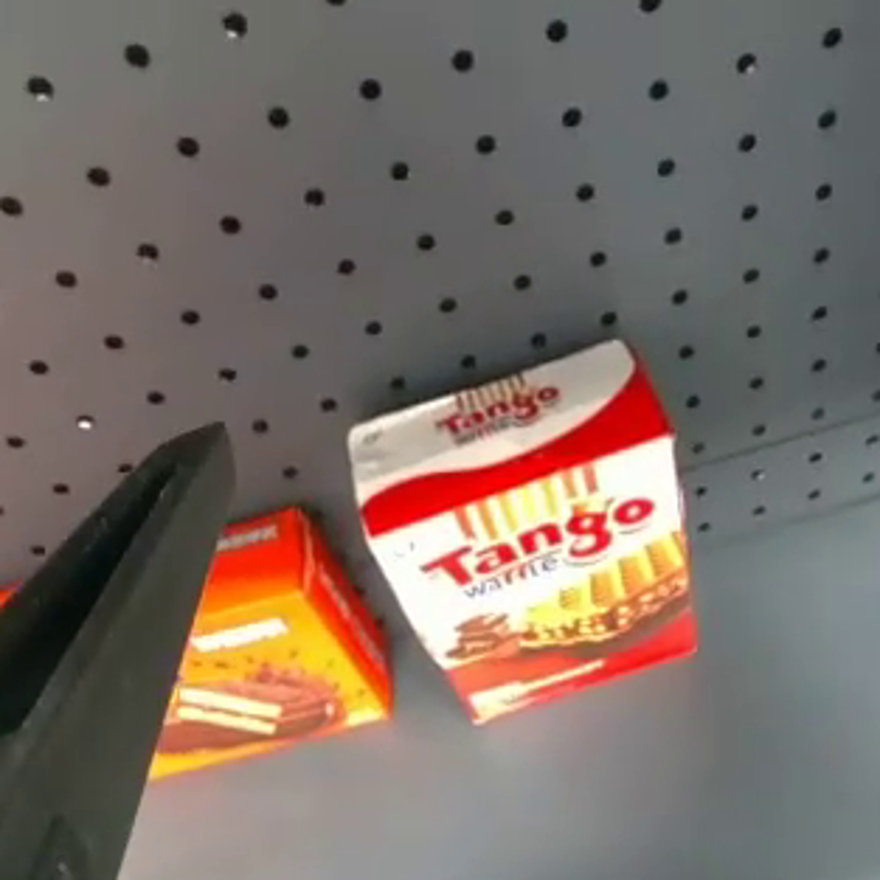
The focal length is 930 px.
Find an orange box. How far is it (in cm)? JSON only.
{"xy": [282, 670], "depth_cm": 35.0}
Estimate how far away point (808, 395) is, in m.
0.36
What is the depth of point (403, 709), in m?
0.40
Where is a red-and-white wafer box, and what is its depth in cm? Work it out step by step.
Location: (513, 476)
Opposite edges: (391, 583), (677, 487)
Span in pixels = sqrt((677 - 391)^2 + (583 - 487)^2) = 302 px
Actual span: about 9.7 cm
Depth = focal length * actual span / span in pixels = 930 * 9.7 / 302 = 29.9 cm
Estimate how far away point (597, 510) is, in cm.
30.2
